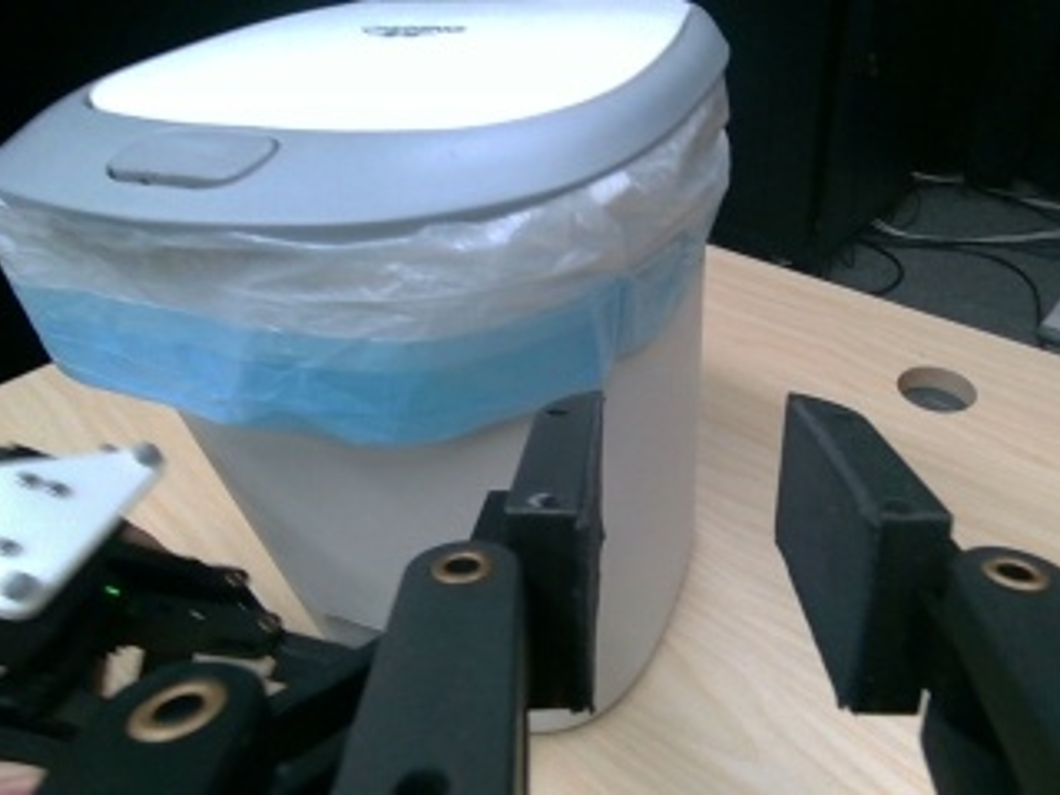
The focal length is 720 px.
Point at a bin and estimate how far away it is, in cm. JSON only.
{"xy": [346, 226], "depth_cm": 14.5}
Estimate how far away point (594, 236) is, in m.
0.160
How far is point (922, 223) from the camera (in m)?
2.025
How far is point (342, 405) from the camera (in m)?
0.163
